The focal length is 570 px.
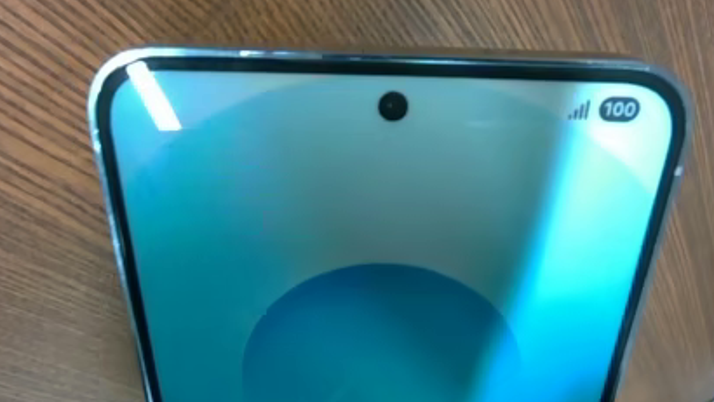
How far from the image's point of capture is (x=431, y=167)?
6.6cm

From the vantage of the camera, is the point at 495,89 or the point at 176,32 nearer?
the point at 495,89

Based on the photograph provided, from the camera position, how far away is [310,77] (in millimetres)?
63

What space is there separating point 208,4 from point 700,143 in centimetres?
19.8

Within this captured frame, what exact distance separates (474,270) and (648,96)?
28 mm

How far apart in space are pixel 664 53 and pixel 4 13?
188 millimetres

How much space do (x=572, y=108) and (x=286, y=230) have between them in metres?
0.036

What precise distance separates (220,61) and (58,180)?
0.097 m

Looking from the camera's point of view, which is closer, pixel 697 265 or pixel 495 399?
pixel 495 399

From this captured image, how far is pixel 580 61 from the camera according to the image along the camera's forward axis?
0.062 meters

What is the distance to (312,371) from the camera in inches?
3.08

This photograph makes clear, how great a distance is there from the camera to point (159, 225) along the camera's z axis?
0.232ft

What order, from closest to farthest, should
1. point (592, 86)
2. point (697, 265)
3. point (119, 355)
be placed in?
point (592, 86)
point (119, 355)
point (697, 265)

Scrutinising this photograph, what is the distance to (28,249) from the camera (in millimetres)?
148

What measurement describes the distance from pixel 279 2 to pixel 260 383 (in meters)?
0.091

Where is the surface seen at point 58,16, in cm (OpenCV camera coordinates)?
(-6.1, -3.8, 12.1)

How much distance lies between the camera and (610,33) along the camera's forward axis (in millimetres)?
175

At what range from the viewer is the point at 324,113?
0.064m

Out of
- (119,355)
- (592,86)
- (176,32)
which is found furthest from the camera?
(119,355)

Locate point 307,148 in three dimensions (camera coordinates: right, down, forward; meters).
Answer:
(-0.006, -0.006, 0.066)

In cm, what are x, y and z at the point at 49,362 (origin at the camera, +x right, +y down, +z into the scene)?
(-9.3, 4.9, 17.2)

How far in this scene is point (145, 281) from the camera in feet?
0.243

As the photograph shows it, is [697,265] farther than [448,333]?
Yes
